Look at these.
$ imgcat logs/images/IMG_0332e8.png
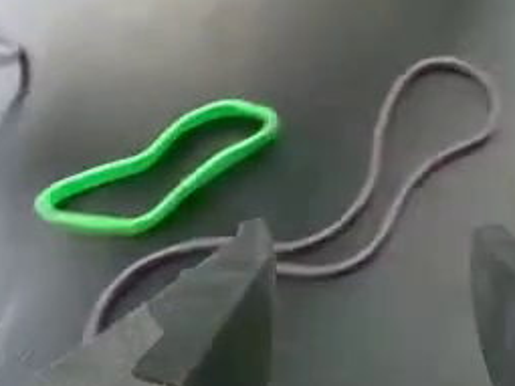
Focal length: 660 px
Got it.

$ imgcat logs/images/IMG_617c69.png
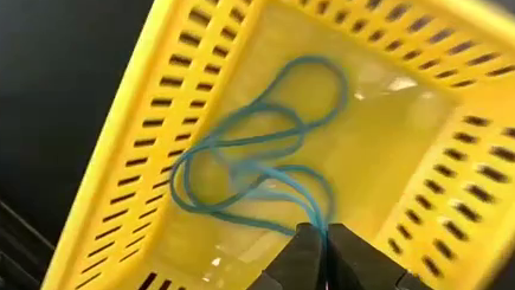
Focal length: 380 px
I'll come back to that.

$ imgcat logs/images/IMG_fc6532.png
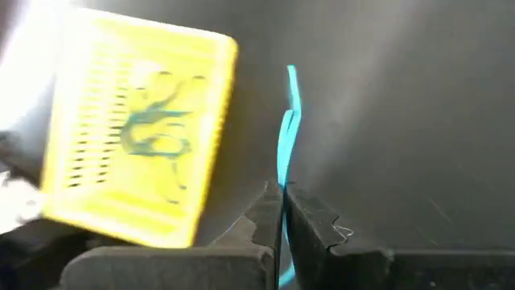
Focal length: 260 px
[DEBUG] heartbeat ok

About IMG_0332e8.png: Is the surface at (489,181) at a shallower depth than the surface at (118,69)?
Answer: Yes
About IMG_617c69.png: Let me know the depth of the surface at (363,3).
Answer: The camera is 11.7 cm from the surface at (363,3).
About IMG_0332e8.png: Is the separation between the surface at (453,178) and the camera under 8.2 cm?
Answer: No
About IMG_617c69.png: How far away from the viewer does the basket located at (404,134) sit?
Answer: Roughly 15.1 cm from the viewpoint.
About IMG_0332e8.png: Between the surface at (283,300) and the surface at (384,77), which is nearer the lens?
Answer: Looks like the surface at (283,300).
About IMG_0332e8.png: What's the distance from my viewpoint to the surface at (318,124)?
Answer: Roughly 20.6 cm from the viewpoint.
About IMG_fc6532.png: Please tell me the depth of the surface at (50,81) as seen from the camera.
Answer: That's 25.4 cm.
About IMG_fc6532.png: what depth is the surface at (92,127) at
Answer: 21.6 cm from the camera.
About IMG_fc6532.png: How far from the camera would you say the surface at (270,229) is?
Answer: I'd estimate 6.6 cm.
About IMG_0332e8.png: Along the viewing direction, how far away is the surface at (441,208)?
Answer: It's roughly 18.2 cm from the lens.
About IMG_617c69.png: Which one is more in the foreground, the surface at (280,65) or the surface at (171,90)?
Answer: The surface at (171,90) is closest.
